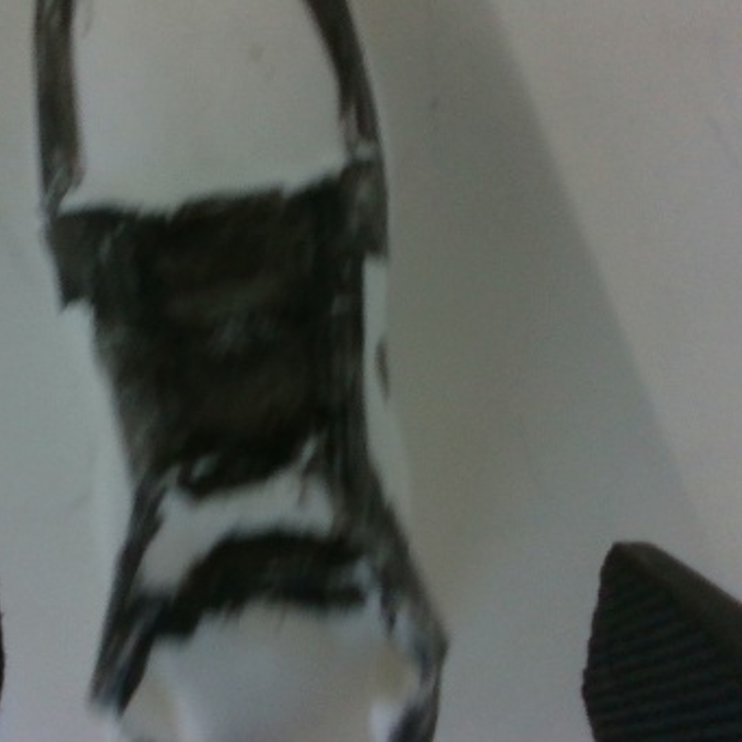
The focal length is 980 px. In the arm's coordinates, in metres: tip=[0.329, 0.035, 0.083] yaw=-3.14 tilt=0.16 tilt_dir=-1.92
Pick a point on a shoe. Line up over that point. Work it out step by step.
Shoe: at (238, 394)
Going straight down, the gripper lands at: (294, 571)
Error right in the image ≈ -0.008 m
Error up in the image ≈ 0.025 m
Image right, in the arm's axes = (cos(yaw), sin(yaw)) = (cos(-3.14), sin(-3.14)) = (-1.000, -0.002)
Image up, in the arm's axes = (-sin(yaw), cos(yaw)) = (0.002, -1.000)
Move = error right · image right + error up · image up = -0.008 · (-1.000, -0.002) + 0.025 · (0.002, -1.000) = (0.008, -0.025) m
New position = tip + move = (0.329, 0.035) + (0.008, -0.025) = (0.337, 0.010) m
Length of the move = √(0.008² + (-0.025)²) = 0.026 m
Lined up before moving (within 0.02 m)? 0.026 ≥ 0.02, so no
